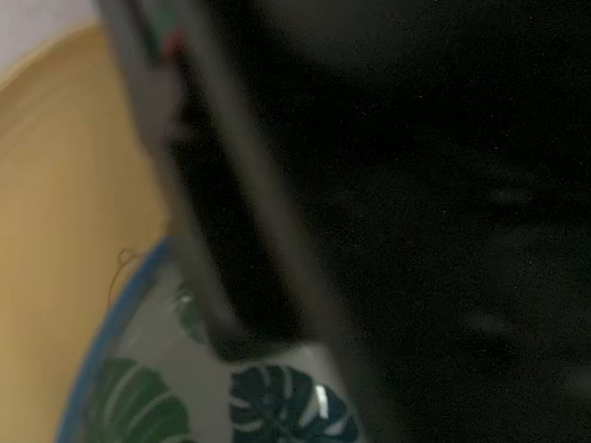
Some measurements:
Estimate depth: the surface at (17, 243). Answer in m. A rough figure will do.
Roughly 0.16 m.

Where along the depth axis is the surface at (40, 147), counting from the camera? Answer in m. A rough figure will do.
Looks like 0.16 m.

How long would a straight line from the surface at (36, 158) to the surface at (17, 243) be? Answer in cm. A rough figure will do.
Looks like 3 cm.

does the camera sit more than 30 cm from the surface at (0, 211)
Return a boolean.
false

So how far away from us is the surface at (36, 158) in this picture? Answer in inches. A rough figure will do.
The surface at (36, 158) sits about 6 in away.

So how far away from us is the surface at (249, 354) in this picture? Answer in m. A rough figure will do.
I'd estimate 0.06 m.

